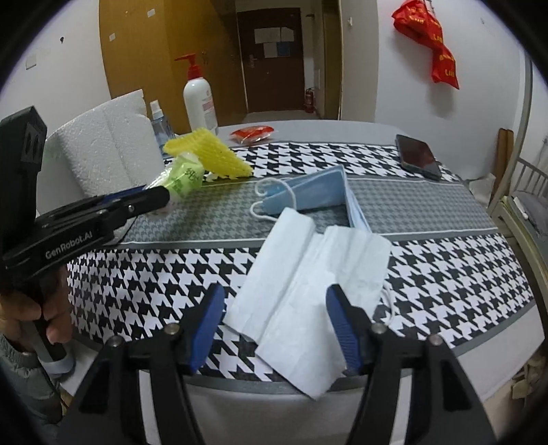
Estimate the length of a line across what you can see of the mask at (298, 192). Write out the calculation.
Physical span ≈ 9.6 cm
Edge pixels: (255, 187), (356, 199)
Apparent span = sqrt((356 - 255)^2 + (199 - 187)^2) = 102 px
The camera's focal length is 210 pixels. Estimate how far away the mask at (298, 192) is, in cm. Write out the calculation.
Depth = focal length * physical span / apparent span = 210 * 9.6 / 102 = 19.8 cm
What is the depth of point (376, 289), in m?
0.139
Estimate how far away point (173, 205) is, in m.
0.172
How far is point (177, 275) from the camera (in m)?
0.176
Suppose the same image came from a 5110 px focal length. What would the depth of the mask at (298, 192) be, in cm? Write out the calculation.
Depth = focal length * physical span / apparent span = 5110 * 9.6 / 102 = 480.9 cm
